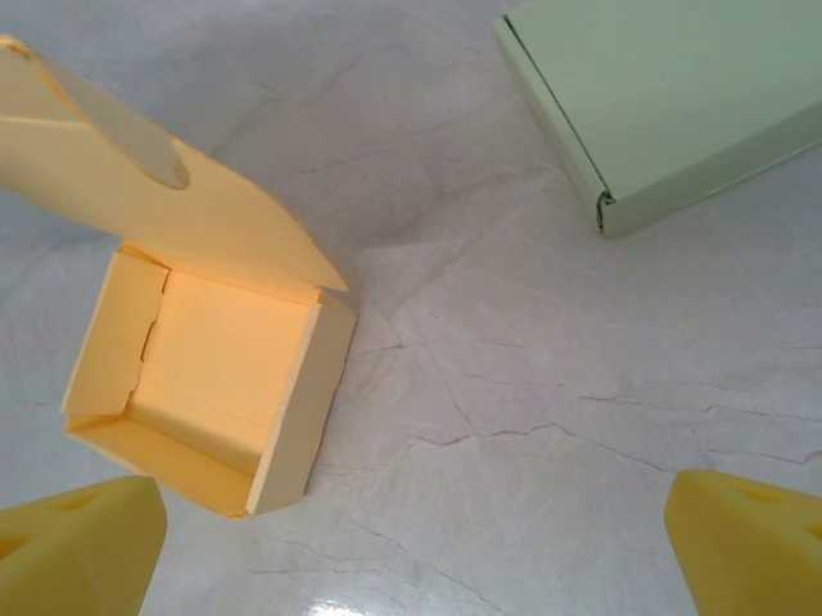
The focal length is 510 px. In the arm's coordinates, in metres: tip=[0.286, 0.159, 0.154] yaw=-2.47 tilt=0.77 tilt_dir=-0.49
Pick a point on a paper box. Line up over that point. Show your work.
Paper box: pixel (209, 366)
Going straight down, the gripper lands at: (532, 458)
Gap right in the picture ≈ -0.187 m
Gap up in the picture ≈ 0.051 m
Picture right, in the arm's axes = (cos(yaw), sin(yaw)) = (cos(-2.47), sin(-2.47)) = (-0.783, -0.622)
Picture up, in the arm's axes = (-sin(yaw), cos(yaw)) = (0.622, -0.783)
Move = gap right × picture right + gap up × picture up = -0.187 × (-0.783, -0.622) + 0.051 × (0.622, -0.783) = (0.178, 0.076) m
Goal = tip + move = (0.286, 0.159) + (0.178, 0.076) = (0.464, 0.235) m
Distance to move = √(0.178² + 0.076²) = 0.194 m
Lined up before moving (within 0.02 m)? 0.194 ≥ 0.02, so no
